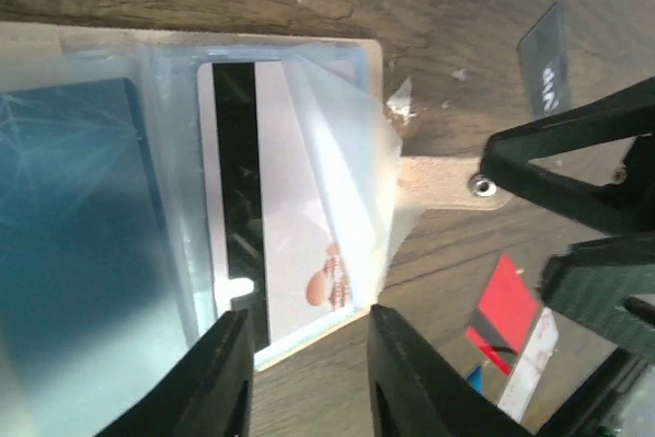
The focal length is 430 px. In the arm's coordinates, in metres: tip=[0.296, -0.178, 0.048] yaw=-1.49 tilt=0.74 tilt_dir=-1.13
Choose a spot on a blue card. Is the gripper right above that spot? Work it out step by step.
Blue card: pixel (53, 230)
Going straight down, the gripper lands at: (232, 283)
Offset right in the image ~ -0.042 m
Offset up in the image ~ 0.024 m
Image right, in the arm's axes = (cos(yaw), sin(yaw)) = (cos(-1.49), sin(-1.49)) = (0.081, -0.997)
Image up, in the arm's axes = (-sin(yaw), cos(yaw)) = (0.997, 0.081)
Move = offset right * image right + offset up * image up = -0.042 * (0.081, -0.997) + 0.024 * (0.997, 0.081) = (0.021, 0.044) m
Target = tip + move = (0.296, -0.178) + (0.021, 0.044) = (0.317, -0.134) m
Length of the move = sqrt(0.021**2 + 0.044**2) = 0.049 m
Lined up (within 0.02 m)? 0.049 >= 0.02, so no
